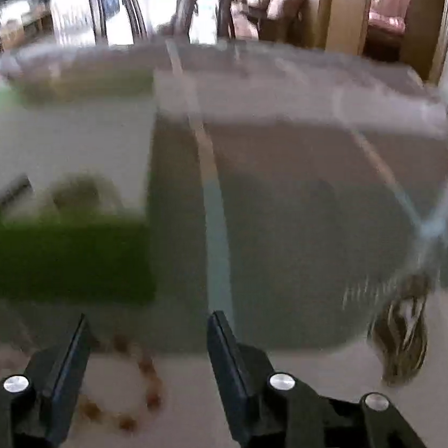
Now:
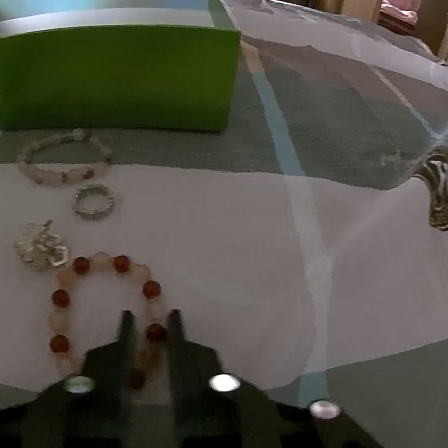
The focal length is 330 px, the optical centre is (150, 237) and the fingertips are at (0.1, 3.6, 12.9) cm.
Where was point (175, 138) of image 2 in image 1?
[104, 314]
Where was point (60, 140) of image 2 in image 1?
out of view
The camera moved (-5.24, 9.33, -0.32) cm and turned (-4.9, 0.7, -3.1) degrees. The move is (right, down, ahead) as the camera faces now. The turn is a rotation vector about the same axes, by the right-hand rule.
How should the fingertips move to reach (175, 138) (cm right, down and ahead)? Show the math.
Same point in image 1: (104, 314)
Lens distortion: small
Without the rotation = (104, 314) rotated by (4.9, -0.7, 3.1) degrees = (97, 282)
Parallax in y = 282 − 138 = 144 px
Pixels from centre = 282 − 237 = 45 px
Depth = (focal length × move down − pixels from centre × move ahead) ÷ parallax = (330 × 9.33 − 45 × (-0.32)) ÷ 144 = (3078.9 − (-14.4)) ÷ 144 = 3093.3 ÷ 144 = 21.5 cm
Right of the camera ≈ 1.7 cm
Down from the camera ≈ -6.6 cm
From the fingertips = (right, down, depth) − fingertips = (1.7, -6.6, 21.5) − (0.1, 3.6, 12.9) = (1.6, -10.2, 8.6) cm
If I closed now, would that point be between the fingertips? no
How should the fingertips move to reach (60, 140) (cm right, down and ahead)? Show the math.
Same point in image 1: out of view, so can't triangulate
Depth ≈ 21.0 cm
Right of the camera ≈ -6.1 cm
Down from the camera ≈ -6.5 cm
From the fingertips = (right, down, depth) − fingertips = (-6.1, -6.5, 21.0) − (0.1, 3.6, 12.9) = (-6.2, -10.1, 8.1) cm
If I closed now, would that point be between the fingertips? no
